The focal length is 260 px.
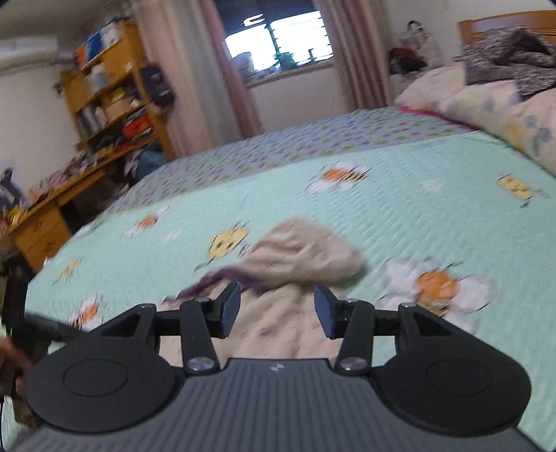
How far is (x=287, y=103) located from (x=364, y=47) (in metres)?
0.928

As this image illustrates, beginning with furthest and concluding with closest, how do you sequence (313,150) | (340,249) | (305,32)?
(305,32) → (313,150) → (340,249)

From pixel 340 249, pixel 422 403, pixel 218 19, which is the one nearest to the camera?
pixel 422 403

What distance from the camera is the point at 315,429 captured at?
4.0 centimetres

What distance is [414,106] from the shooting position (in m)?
1.157

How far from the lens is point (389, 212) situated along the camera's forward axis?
41.0cm

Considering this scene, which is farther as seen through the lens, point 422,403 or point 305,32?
point 305,32

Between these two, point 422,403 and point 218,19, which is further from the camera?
point 218,19

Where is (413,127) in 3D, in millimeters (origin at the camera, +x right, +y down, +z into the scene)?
(507, -373, 836)

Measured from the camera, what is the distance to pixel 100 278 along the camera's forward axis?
50.3 cm

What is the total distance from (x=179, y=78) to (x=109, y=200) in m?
1.349

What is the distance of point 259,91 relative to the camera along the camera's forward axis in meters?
2.266

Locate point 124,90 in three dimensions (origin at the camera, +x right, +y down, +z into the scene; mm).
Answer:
(-1542, -1359, 2005)

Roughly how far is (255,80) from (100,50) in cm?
165.2

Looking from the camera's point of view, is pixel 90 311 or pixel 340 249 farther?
pixel 90 311

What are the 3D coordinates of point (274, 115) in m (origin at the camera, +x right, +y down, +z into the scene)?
(-0.046, -1.067, 2.358)

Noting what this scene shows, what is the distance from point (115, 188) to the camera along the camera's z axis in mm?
2176

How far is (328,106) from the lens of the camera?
2.255 m

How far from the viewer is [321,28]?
239.2 cm

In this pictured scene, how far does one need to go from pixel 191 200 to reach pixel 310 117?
1.901 m

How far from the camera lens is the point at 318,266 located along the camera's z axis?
31.2cm

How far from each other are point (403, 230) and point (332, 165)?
37.3 centimetres

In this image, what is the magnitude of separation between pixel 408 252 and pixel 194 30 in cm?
264.4
